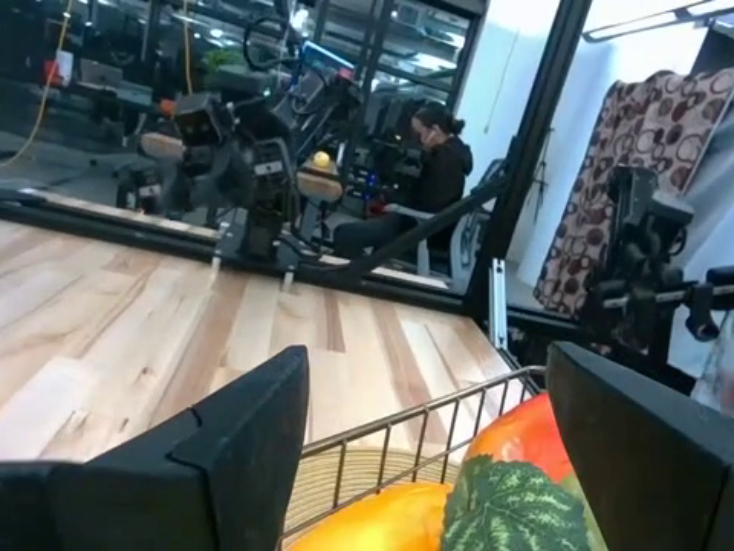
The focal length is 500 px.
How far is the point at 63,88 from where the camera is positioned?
13.396 ft

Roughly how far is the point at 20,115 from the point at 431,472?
4.959m

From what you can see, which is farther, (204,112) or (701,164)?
(701,164)

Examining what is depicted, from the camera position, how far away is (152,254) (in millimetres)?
718

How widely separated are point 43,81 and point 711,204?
472.5 centimetres

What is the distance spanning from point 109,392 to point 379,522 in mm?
302

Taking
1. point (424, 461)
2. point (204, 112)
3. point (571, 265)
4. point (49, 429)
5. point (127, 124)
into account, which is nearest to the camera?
point (49, 429)

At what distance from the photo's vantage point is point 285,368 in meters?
0.092

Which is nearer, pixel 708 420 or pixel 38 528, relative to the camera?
pixel 38 528

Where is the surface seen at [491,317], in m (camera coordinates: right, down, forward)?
(0.193, 0.065, 0.757)

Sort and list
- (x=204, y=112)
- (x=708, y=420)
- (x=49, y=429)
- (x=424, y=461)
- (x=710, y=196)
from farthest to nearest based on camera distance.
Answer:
(x=710, y=196) > (x=204, y=112) > (x=424, y=461) > (x=49, y=429) > (x=708, y=420)

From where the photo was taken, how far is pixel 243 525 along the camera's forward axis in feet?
0.232

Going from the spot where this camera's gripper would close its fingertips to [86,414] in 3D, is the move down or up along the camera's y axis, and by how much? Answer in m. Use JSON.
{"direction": "down", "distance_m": 0.083}

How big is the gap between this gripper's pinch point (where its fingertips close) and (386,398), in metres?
0.407

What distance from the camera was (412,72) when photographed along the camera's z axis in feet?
15.176

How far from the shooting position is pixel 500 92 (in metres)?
4.731

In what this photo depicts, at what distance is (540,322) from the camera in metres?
0.842

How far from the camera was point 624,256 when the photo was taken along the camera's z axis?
0.780 metres

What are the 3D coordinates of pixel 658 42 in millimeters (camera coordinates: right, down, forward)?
(2232, -1786, 3699)

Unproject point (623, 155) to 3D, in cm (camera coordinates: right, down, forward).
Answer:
(149.9, -70.2, 283.8)

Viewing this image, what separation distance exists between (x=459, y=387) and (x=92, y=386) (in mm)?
368

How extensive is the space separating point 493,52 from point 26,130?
4156 millimetres

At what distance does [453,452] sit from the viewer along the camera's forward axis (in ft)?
1.432

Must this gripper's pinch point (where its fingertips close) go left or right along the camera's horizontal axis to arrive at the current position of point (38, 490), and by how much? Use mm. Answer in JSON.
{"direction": "left", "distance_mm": 38}

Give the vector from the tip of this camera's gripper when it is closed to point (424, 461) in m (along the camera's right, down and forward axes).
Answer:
(0.035, 0.135, 0.301)

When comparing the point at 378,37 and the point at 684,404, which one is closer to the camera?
the point at 684,404

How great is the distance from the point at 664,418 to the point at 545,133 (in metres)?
0.762
